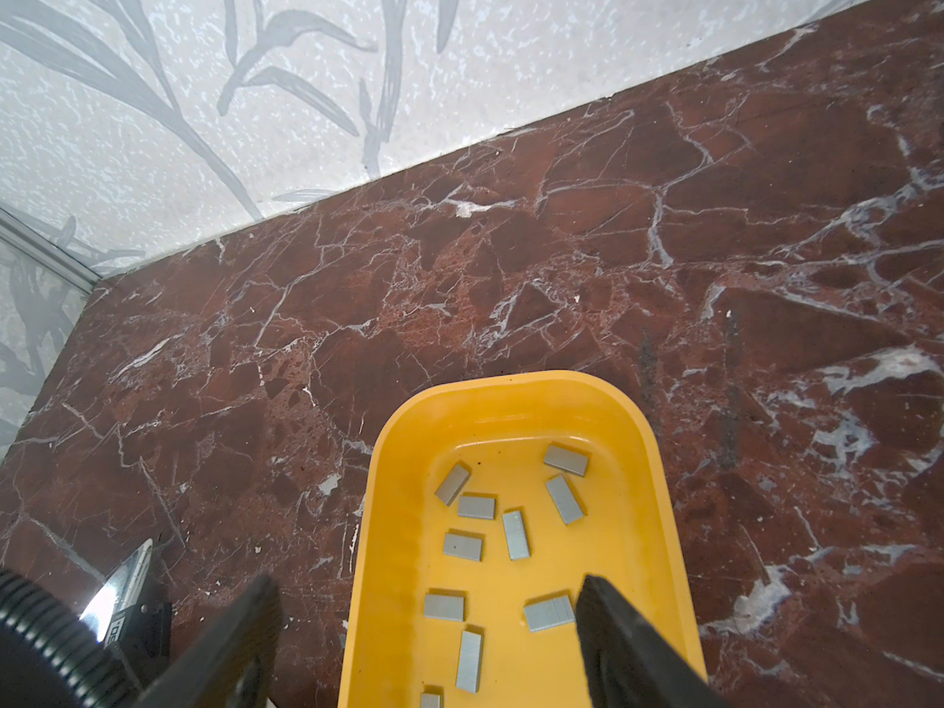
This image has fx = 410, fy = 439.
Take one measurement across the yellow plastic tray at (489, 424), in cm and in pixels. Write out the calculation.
Physical span ≈ 16.4 cm
Edge pixels: (360, 546), (678, 546)
Span in pixels = 678 − 360 = 318 px
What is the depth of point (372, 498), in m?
0.253
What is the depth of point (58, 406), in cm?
57.9
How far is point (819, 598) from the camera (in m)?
0.206
